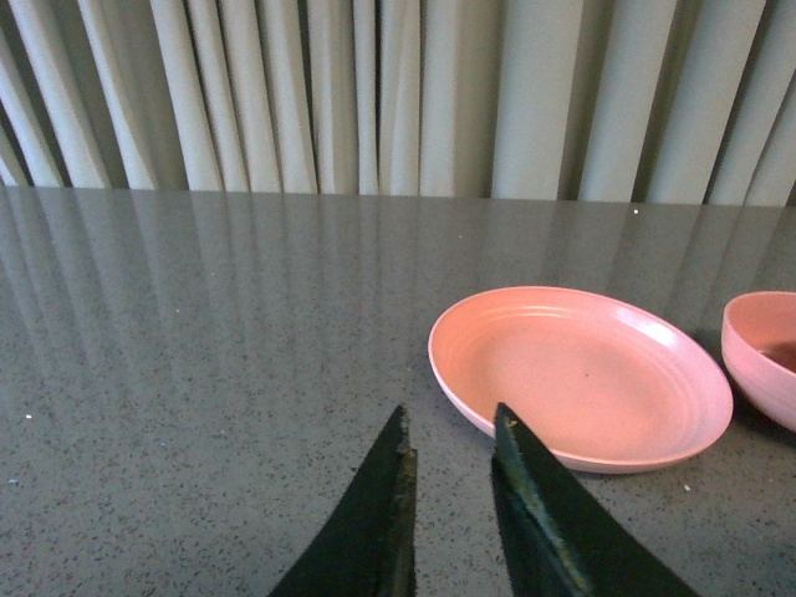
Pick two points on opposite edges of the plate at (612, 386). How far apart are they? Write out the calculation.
Real size: about 18.9 cm
Edges: (438, 319), (720, 436)
Apparent size = sqrt((720 - 438)^2 + (436 - 319)^2) = 305 px
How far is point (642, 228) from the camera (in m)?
0.640
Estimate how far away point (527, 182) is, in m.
0.713
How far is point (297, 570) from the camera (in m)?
0.060
